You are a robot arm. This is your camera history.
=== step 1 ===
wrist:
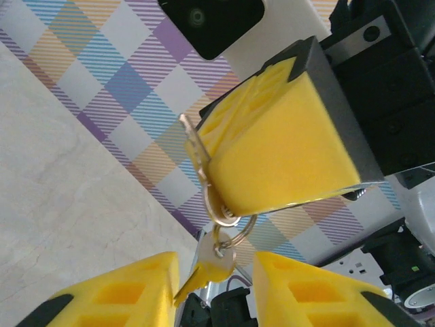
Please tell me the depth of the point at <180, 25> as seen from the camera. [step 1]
around 13.3 cm
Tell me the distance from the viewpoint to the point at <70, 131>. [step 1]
around 56.9 cm
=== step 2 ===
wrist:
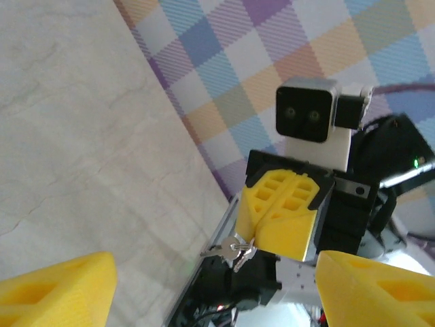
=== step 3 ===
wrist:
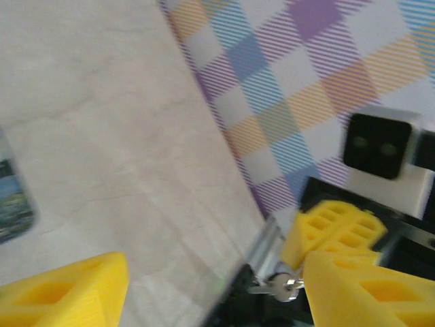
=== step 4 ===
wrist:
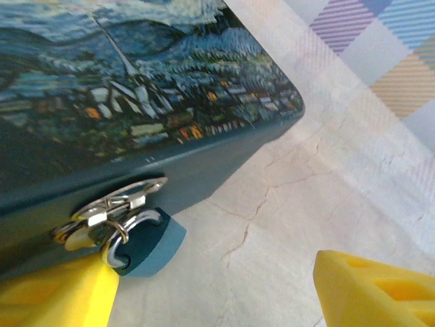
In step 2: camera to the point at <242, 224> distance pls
around 16.5 cm
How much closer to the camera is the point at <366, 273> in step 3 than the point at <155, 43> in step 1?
52.7 cm
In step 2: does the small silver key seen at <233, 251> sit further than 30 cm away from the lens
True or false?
false
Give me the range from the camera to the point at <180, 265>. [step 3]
around 42.8 cm
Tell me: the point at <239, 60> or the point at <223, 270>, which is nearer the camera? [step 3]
the point at <223, 270>
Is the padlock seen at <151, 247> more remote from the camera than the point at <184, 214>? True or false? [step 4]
false
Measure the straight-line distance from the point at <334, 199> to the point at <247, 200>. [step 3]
around 48.1 cm
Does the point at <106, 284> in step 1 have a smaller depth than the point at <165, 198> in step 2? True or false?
true
